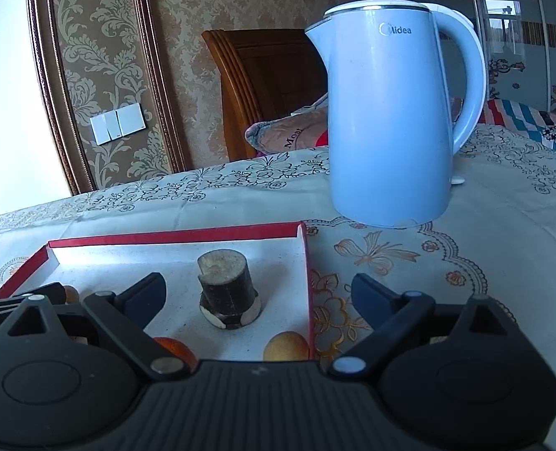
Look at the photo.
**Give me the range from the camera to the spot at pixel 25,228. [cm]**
44.8

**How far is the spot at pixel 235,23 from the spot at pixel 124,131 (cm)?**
69.8

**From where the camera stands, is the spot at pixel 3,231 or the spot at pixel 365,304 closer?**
spot at pixel 365,304

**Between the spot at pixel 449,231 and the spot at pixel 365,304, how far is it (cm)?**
22.5

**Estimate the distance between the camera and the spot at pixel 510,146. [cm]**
45.8

